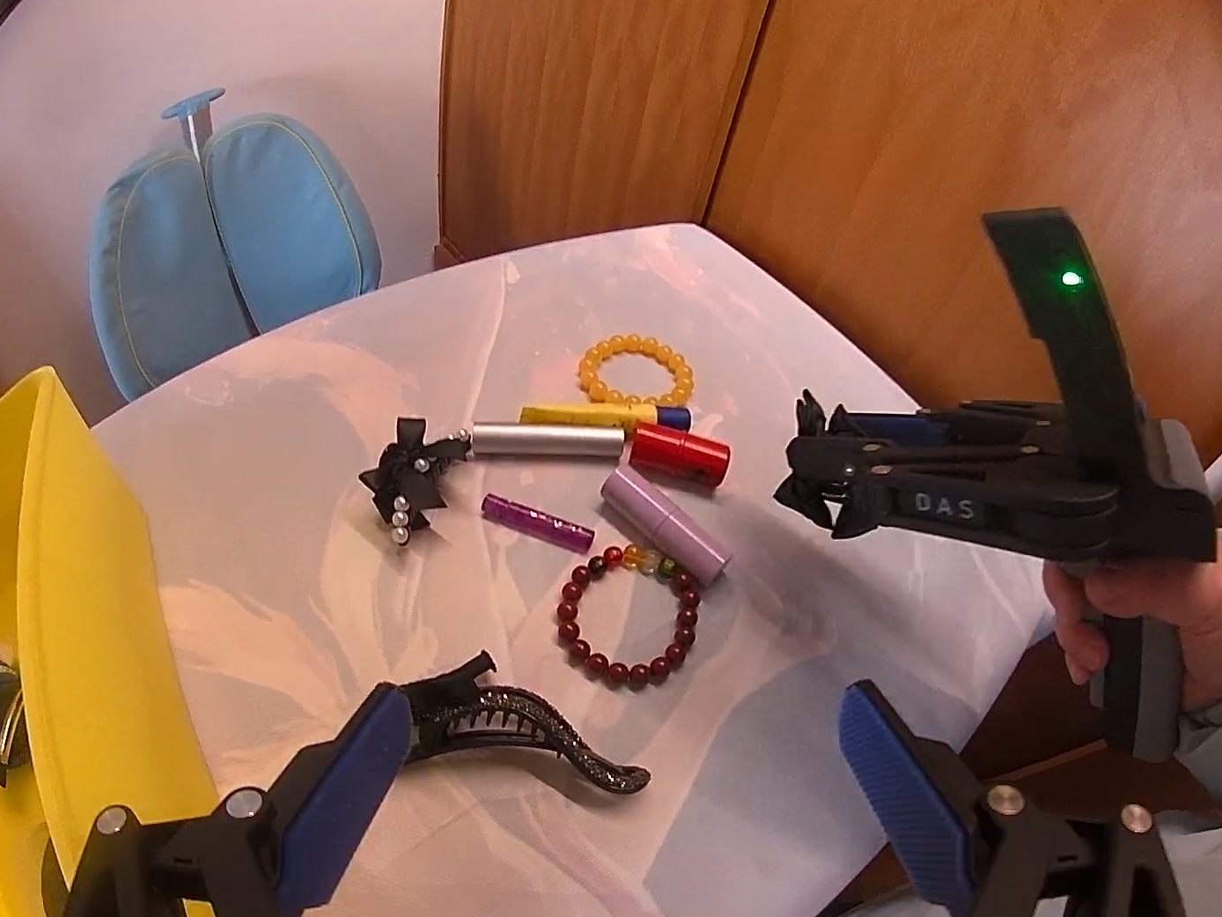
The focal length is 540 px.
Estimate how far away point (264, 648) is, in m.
0.215
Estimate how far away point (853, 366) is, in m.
0.405
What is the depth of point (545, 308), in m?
0.375
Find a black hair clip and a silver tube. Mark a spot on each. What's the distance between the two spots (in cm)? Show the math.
Black hair clip: at (409, 466), depth: about 25.2 cm
Silver tube: at (488, 438), depth: about 28.5 cm
Offset across the image: about 3.7 cm
Depth offset = 28.5 - 25.2 = 3.3 cm
Distance = sqrt(offset across the image^2 + depth offset^2) = sqrt(3.7^2 + 3.3^2) = 5.0 cm
